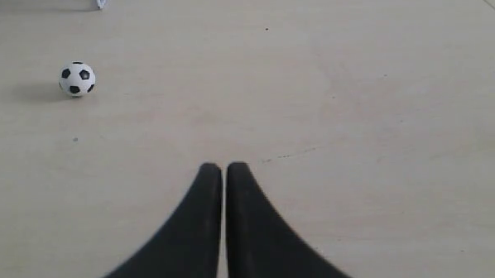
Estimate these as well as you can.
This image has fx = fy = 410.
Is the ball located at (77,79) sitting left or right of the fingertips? left
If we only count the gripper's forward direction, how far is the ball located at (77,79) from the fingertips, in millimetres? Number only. 286
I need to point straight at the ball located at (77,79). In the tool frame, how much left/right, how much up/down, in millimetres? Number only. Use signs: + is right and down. (-148, 69)
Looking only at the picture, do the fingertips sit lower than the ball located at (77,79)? yes
